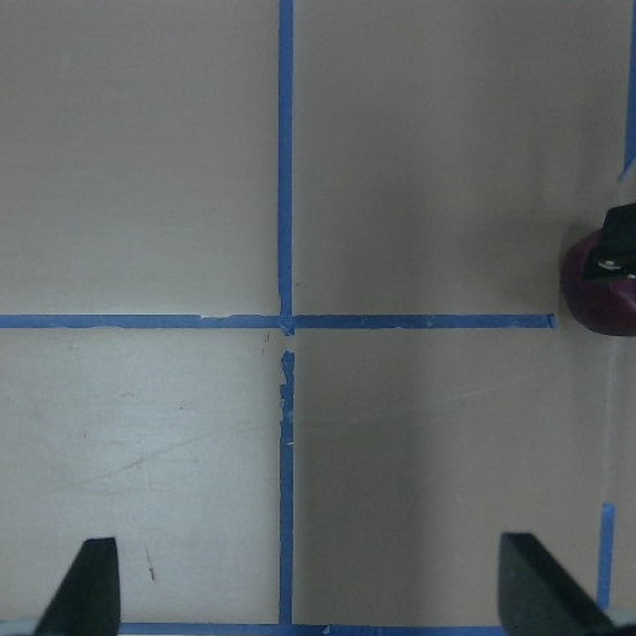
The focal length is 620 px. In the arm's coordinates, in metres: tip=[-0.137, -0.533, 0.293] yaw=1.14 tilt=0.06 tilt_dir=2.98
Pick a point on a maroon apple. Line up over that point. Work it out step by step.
Maroon apple: pixel (619, 305)
Going straight down, the gripper lands at: (283, 381)
Error right in the picture: about 0.204 m
Error up in the picture: about 0.052 m
Picture right, in the arm's axes = (cos(yaw), sin(yaw)) = (cos(1.14), sin(1.14)) = (0.418, 0.909)
Picture up, in the arm's axes = (-sin(yaw), cos(yaw)) = (-0.909, 0.418)
Move = error right * picture right + error up * picture up = 0.204 * (0.418, 0.909) + 0.052 * (-0.909, 0.418) = (0.038, 0.207) m
Target = tip + move = (-0.137, -0.533) + (0.038, 0.207) = (-0.099, -0.326) m
Length of the move = sqrt(0.038^2 + 0.207^2) = 0.210 m
Already lined up (within 0.02 m)? 0.210 >= 0.02, so no
